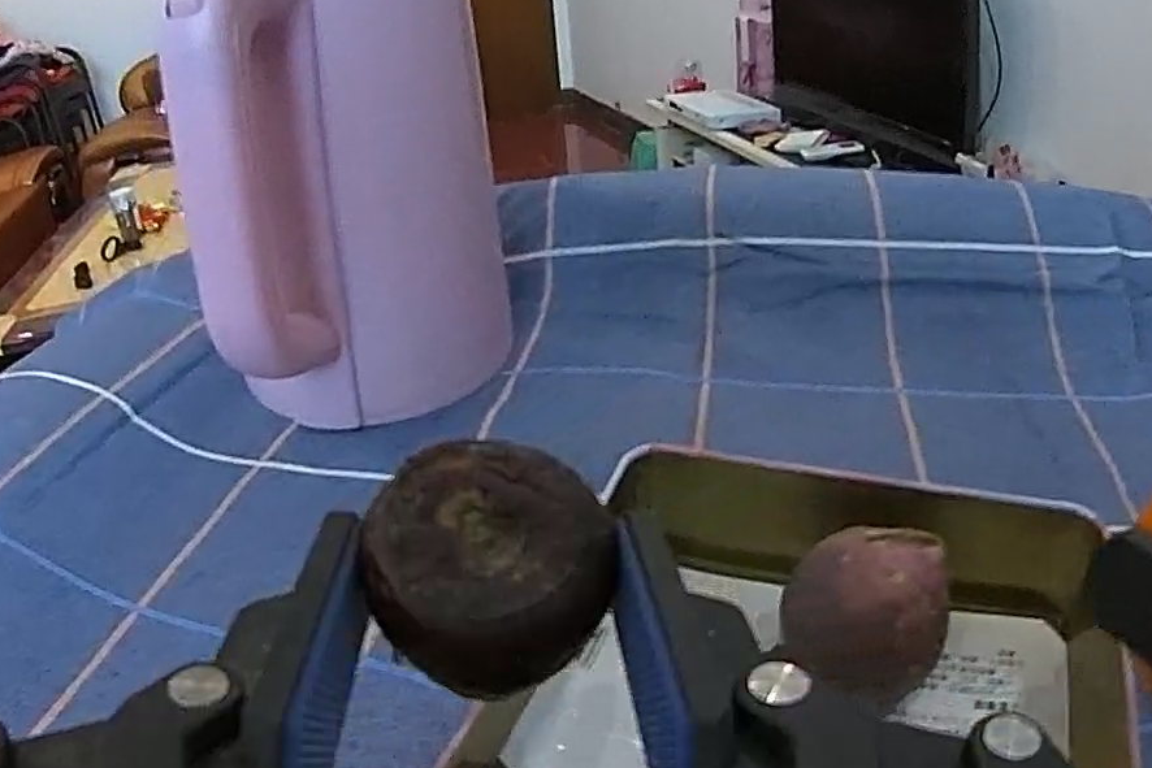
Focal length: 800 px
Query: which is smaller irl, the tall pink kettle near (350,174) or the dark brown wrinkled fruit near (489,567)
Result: The dark brown wrinkled fruit.
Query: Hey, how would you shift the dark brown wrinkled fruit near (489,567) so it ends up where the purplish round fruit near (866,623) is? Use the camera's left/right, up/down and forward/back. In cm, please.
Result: 8.9 centimeters right, 3.7 centimeters down, 6.1 centimeters forward.
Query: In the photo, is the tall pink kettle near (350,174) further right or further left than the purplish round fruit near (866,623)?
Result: Left.
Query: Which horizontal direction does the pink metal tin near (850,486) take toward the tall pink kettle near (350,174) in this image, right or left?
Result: Left.
